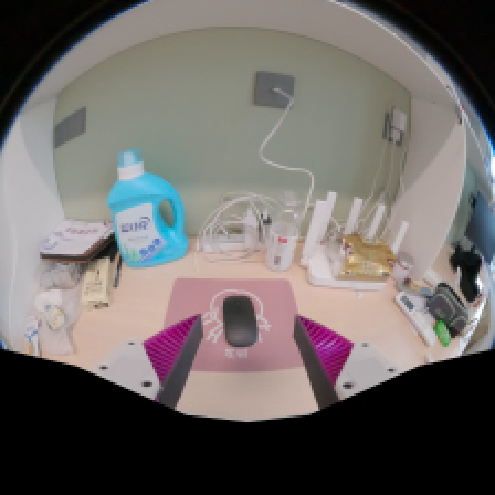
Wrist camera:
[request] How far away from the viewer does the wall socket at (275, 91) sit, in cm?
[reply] approx. 31.5 centimeters
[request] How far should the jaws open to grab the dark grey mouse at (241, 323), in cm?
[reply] approx. 5.4 centimeters
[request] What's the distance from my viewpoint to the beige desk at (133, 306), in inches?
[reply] approx. 13.4 inches
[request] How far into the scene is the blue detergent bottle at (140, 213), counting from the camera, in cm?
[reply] approx. 35.4 centimeters
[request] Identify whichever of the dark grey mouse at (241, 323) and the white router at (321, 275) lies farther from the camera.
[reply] the white router
